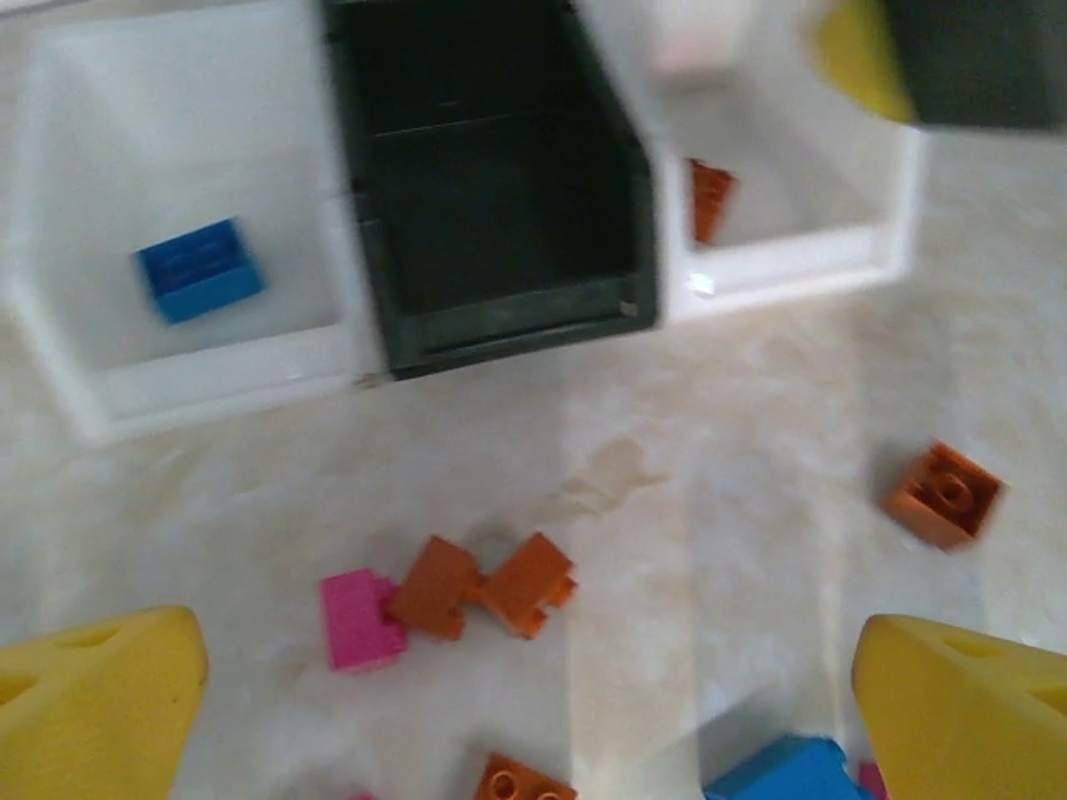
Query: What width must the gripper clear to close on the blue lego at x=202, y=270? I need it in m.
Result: It measures about 0.045 m.
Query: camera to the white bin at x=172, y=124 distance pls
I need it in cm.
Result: That's 32.7 cm.
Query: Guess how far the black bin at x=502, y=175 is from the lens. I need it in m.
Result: Roughly 0.353 m from the viewpoint.
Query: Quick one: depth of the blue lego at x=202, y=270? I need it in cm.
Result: It's 29.7 cm away.
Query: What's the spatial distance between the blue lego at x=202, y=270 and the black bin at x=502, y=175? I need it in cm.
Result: The distance is about 15.9 cm.
